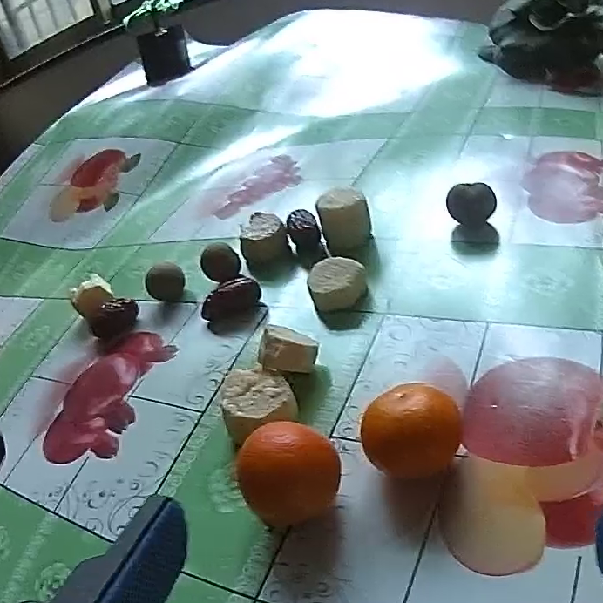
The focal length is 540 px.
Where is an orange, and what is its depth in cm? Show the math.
Location: (409, 430)
Opposite edges: (360, 430), (461, 430)
Span in the image = 461 - 360 = 101 px
True span ≈ 3.3 cm
Depth = focal length × true span / span in the image = 540 × 3.3 / 101 = 17.6 cm
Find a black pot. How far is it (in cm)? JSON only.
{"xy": [162, 49], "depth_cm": 50.9}
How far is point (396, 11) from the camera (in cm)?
113.6
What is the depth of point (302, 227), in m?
0.286
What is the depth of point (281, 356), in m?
0.216
